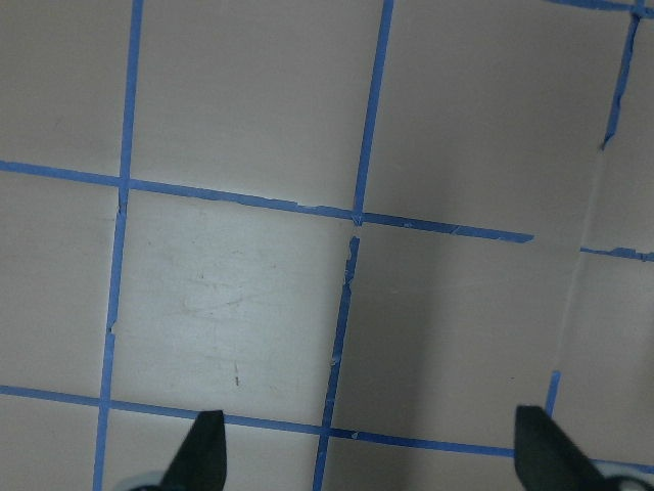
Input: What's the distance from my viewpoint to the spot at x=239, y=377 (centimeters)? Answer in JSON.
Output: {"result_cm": 51.2}
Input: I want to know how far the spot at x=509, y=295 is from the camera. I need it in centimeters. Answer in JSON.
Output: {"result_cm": 50.5}
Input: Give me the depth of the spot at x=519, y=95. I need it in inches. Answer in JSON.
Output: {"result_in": 18.8}
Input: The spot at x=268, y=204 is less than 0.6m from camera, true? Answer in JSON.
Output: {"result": true}
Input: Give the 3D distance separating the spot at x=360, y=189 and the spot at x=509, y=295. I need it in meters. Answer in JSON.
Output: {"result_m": 0.195}
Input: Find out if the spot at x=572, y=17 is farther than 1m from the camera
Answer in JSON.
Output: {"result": false}
